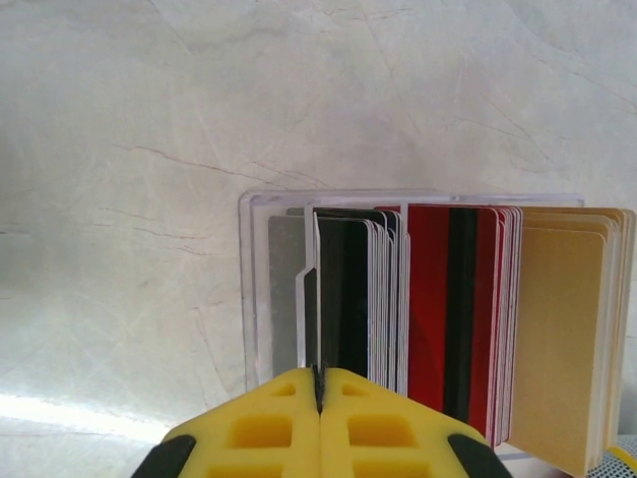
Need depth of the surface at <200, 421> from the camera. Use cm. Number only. 6.7
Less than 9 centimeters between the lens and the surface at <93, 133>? no
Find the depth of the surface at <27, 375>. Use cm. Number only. 15.5
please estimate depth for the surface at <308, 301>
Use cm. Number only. 14.3
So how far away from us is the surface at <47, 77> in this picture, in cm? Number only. 14.5
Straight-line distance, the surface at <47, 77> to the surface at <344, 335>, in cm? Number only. 14.4
